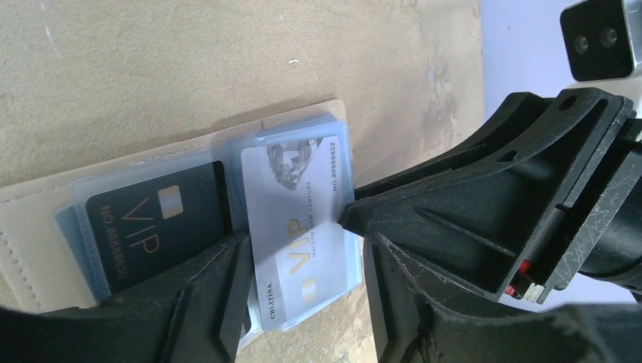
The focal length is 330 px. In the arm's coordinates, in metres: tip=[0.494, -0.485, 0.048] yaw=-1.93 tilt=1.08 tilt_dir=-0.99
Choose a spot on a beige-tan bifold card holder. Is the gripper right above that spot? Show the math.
Beige-tan bifold card holder: pixel (45, 271)
Where the gripper would land: (296, 235)
Offset right in the picture ~ -0.088 m
Offset up in the picture ~ -0.001 m
Picture right, in the arm's axes = (cos(yaw), sin(yaw)) = (cos(-1.93), sin(-1.93)) = (-0.352, -0.936)
Picture up, in the arm's axes = (-sin(yaw), cos(yaw)) = (0.936, -0.352)
Move = offset right * picture right + offset up * picture up = -0.088 * (-0.352, -0.936) + (-0.001) * (0.936, -0.352) = (0.030, 0.083) m
Goal = tip + move = (0.494, -0.485) + (0.030, 0.083) = (0.524, -0.402) m
Distance to move = sqrt(0.030**2 + 0.083**2) = 0.088 m
Lined up (within 0.02 m)? 0.088 >= 0.02, so no
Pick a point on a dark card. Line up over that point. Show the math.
Dark card: pixel (159, 218)
Where the gripper would land: (296, 235)
Offset right in the picture ~ -0.058 m
Offset up in the picture ~ 0.013 m
Picture right, in the arm's axes = (cos(yaw), sin(yaw)) = (cos(-1.93), sin(-1.93)) = (-0.352, -0.936)
Picture up, in the arm's axes = (-sin(yaw), cos(yaw)) = (0.936, -0.352)
Move = offset right * picture right + offset up * picture up = -0.058 * (-0.352, -0.936) + 0.013 * (0.936, -0.352) = (0.033, 0.050) m
Goal = tip + move = (0.494, -0.485) + (0.033, 0.050) = (0.527, -0.435) m
Distance to move = sqrt(0.033**2 + 0.050**2) = 0.060 m
Lined up before moving (within 0.02 m)? 0.060 >= 0.02, so no
